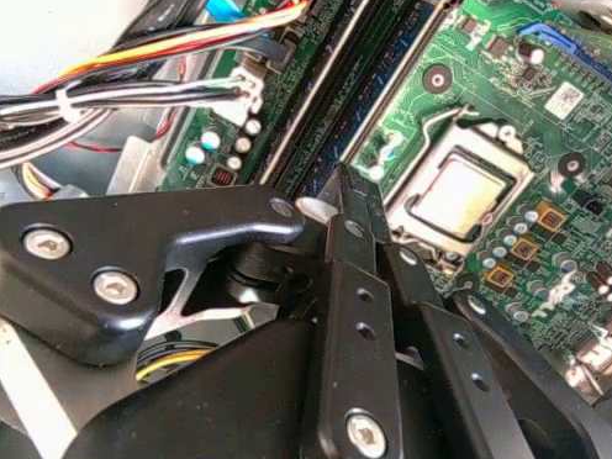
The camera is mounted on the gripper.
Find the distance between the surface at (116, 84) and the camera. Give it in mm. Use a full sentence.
The surface at (116, 84) sits 148 mm from the camera.
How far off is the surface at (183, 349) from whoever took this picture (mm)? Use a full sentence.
The photo places the surface at (183, 349) at a depth of 226 mm.
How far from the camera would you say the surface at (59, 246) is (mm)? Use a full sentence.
The camera's distance to the surface at (59, 246) comes out to 76 mm.
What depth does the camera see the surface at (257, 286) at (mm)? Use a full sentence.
Measured from the camera, the surface at (257, 286) is 115 mm away.
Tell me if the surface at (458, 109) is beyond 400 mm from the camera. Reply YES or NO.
NO
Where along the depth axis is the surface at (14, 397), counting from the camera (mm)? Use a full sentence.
The surface at (14, 397) sits 73 mm from the camera.
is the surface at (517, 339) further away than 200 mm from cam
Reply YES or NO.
NO
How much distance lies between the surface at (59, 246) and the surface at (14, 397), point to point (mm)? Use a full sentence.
Measured in 3D, the distance from the surface at (59, 246) to the surface at (14, 397) is 23 mm.
